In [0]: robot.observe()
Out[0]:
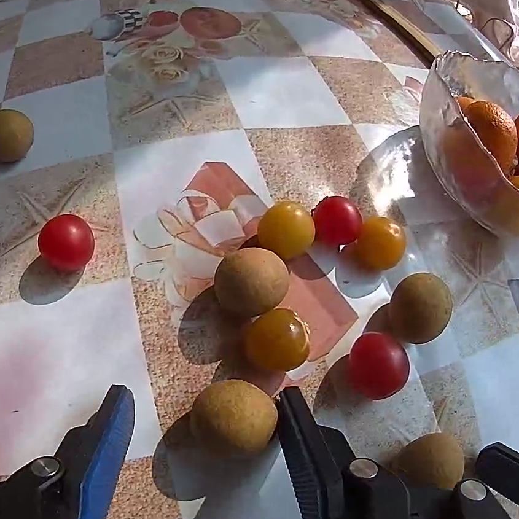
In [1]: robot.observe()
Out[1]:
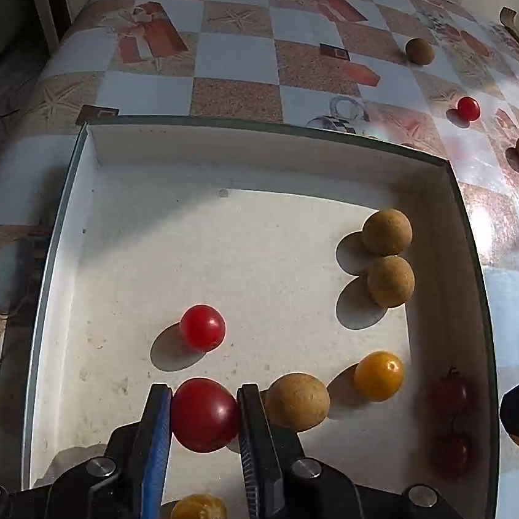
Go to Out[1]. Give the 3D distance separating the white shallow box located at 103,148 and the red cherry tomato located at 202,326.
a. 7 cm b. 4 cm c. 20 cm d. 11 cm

d. 11 cm

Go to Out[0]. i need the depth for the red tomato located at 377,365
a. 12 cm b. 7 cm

a. 12 cm

